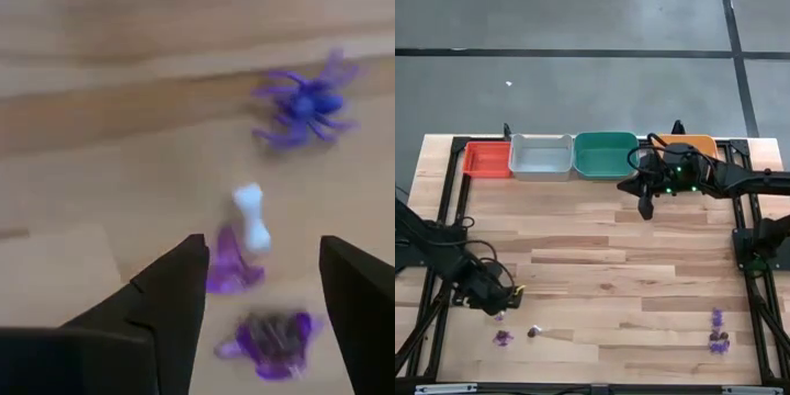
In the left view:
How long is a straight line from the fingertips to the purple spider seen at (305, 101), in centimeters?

4.5

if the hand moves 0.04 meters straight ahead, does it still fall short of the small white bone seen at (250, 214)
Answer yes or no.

No.

